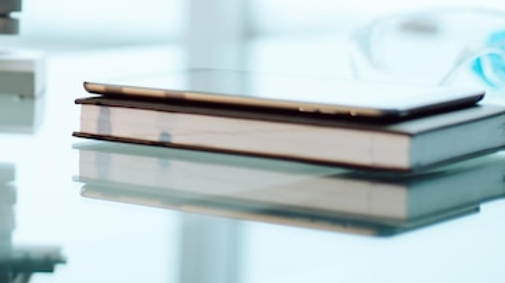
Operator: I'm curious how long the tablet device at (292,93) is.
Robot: approx. 21.8 cm
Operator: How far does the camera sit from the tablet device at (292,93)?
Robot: approx. 87.9 cm
